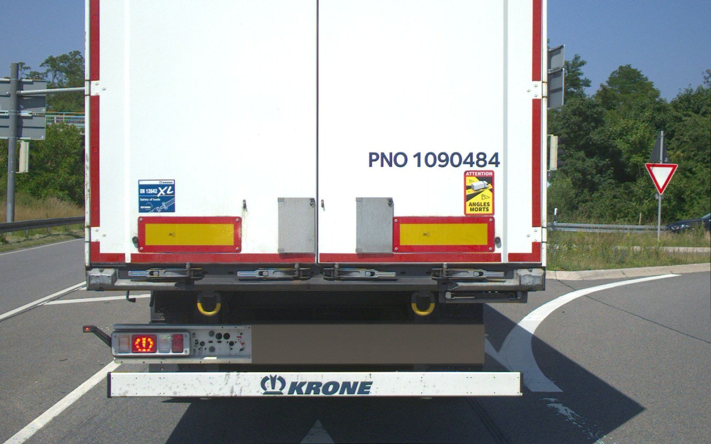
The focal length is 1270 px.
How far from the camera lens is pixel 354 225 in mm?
7395

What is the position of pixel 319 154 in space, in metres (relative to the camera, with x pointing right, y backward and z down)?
(-0.19, -7.26, -0.36)

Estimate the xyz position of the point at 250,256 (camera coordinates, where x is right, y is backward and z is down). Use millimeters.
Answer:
(-568, -7006, 213)

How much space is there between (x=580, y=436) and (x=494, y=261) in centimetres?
194

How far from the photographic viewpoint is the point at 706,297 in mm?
20900

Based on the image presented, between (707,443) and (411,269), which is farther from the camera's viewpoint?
(707,443)

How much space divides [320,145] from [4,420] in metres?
3.26

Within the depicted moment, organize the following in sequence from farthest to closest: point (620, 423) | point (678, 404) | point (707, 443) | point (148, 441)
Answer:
point (678, 404) > point (620, 423) > point (707, 443) > point (148, 441)

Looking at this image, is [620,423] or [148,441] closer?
[148,441]

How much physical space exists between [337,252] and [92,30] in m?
1.86

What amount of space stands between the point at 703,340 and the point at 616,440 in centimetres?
648

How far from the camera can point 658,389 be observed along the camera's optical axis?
419 inches

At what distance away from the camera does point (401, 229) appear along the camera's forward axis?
702 cm

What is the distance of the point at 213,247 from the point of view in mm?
6954

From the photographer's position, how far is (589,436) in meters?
8.33

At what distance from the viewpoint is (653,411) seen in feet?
30.7

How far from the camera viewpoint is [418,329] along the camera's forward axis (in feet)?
29.2

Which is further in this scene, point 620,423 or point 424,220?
point 620,423

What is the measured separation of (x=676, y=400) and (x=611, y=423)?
1302mm

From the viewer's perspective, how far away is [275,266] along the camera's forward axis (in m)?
6.99

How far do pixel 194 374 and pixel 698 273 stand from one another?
777 inches

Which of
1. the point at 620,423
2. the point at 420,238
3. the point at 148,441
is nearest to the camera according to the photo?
the point at 420,238

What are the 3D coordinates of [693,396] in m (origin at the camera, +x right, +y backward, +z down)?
(2.73, -10.17, 1.42)
